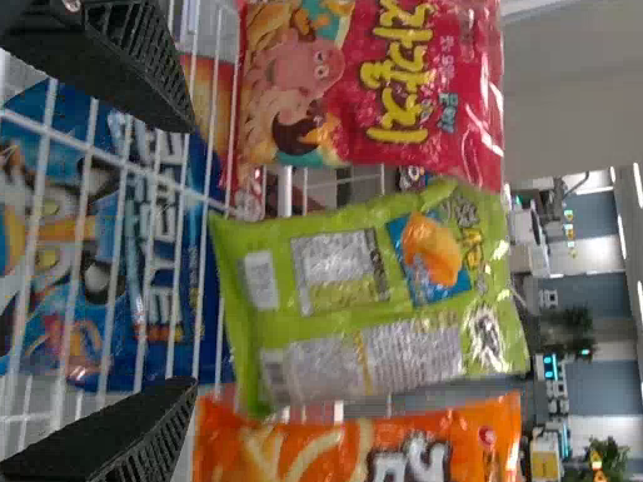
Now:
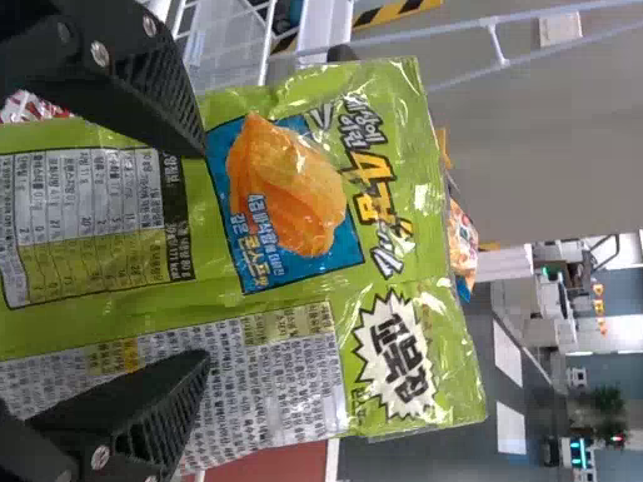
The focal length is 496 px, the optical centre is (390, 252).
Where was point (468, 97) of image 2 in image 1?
hidden
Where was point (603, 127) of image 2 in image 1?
[577, 81]
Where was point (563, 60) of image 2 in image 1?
[541, 19]
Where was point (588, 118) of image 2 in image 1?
[564, 74]
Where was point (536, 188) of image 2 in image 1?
[516, 136]
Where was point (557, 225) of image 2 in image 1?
[534, 168]
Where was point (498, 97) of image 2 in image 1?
hidden
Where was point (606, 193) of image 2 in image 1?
[578, 138]
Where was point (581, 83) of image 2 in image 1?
[557, 41]
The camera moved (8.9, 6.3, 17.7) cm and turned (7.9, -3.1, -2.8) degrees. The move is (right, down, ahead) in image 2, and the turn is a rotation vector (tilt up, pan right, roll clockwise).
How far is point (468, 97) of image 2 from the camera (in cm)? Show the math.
Match in image 1: hidden, so can't triangulate
Depth by eye ≈ 152.0 cm
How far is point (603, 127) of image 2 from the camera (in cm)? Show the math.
Match in image 1: (577, 81)
Lens distortion: small
With the camera's turn undone = (577, 81) rotated by (-7.9, 3.1, 2.8) degrees = (607, 161)
Disparity in y = 161 - 127 = 34 px
Pixels from centre = 161 - 252 = -91 px
Depth = (focal length × move down - pixels from centre × move ahead) / disparity = (496 × 6.3 - (-91) × 17.7) / 34 = (3124.8 - (-1610.7)) / 34 = 4735.5 / 34 = 139.3 cm
